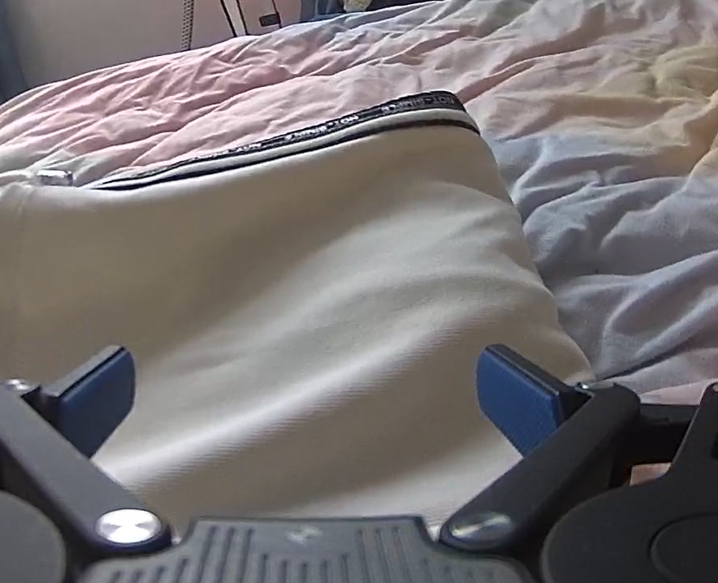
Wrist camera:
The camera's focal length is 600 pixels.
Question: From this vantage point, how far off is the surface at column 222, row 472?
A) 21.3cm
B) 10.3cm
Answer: A)

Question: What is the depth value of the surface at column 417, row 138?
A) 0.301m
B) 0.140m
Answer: A)

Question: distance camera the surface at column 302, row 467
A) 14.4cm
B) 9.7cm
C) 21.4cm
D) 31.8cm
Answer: C)

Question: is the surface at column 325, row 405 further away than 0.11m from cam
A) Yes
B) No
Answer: A)

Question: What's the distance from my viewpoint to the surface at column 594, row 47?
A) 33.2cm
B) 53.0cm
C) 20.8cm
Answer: B)

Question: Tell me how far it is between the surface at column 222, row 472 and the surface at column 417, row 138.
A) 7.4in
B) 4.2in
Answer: A)

